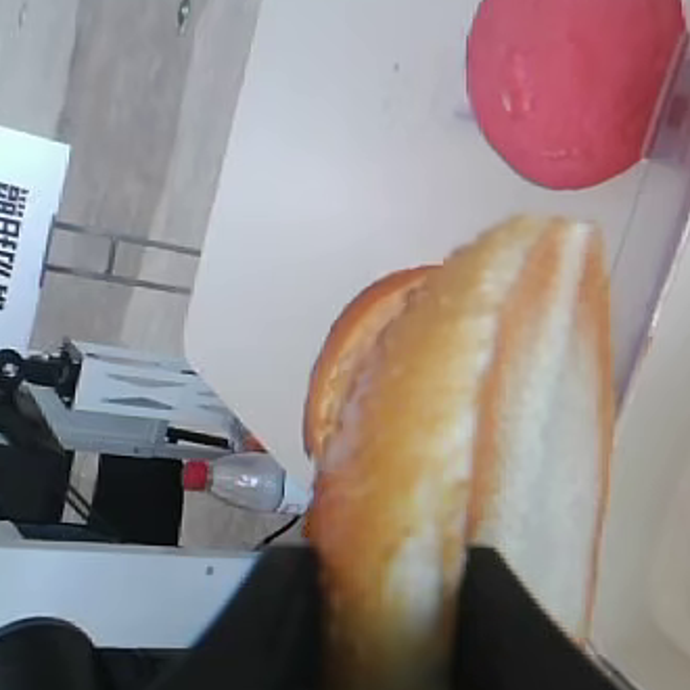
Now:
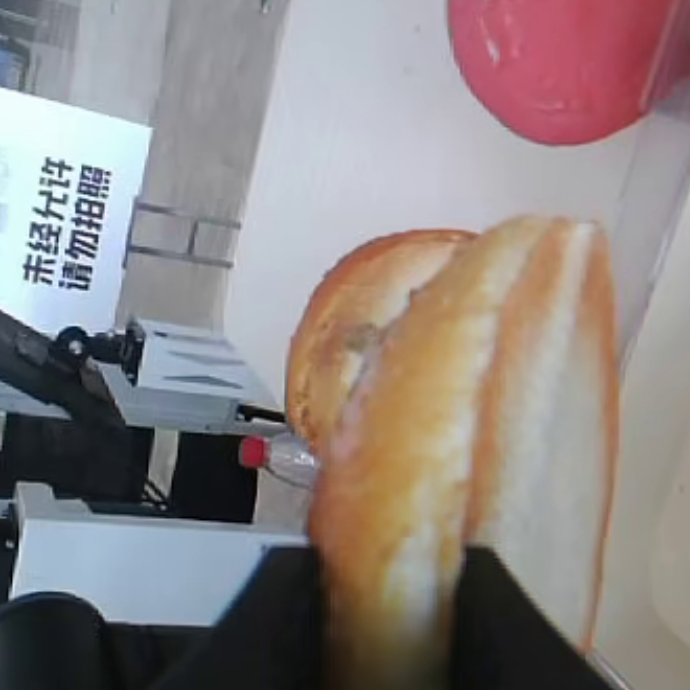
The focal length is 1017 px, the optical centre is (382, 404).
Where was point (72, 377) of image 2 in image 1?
[5, 400]
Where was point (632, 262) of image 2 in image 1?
[632, 298]
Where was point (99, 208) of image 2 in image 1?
[14, 226]
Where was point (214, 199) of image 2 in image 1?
[130, 217]
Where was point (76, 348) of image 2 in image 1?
[10, 370]
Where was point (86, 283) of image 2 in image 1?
[1, 302]
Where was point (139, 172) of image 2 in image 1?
[56, 190]
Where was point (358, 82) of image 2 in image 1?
[329, 116]
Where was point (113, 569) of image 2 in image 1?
[60, 594]
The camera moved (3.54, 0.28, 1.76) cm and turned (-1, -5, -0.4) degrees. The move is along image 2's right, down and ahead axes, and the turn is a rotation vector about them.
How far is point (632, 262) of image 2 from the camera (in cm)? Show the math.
Same point in image 1: (632, 298)
Lens distortion: small
Corrected for the turn = (632, 298) rotated by (1, 5, 0.4) degrees = (730, 279)
Shift in x = 730 - 632 = 98 px
Pixels from centre = 730 - 382 = 348 px
Depth = (focal length * move right - pixels from centre * move ahead) / shift = (1017 * 3.54 - 348 * 1.76) / 98 = (3600.18 - 612.48) / 98 = 2987.7 / 98 = 30.5 cm
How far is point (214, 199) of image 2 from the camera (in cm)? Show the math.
Same point in image 1: (130, 217)
Lens distortion: small
Corrected for the turn = (130, 217) rotated by (1, 5, 0.4) degrees = (223, 201)
Shift in x = 223 - 214 = 9 px, too small to triangulate
Estimated depth ~ 397.7 cm
